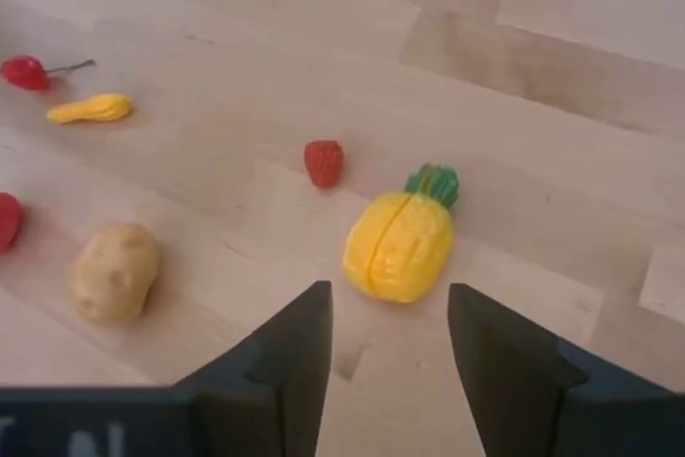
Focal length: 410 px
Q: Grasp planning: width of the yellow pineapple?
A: 2 inches
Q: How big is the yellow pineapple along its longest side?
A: 3 inches
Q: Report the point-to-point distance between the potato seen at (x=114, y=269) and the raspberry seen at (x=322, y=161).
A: 5 inches
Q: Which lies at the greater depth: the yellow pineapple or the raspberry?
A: The raspberry
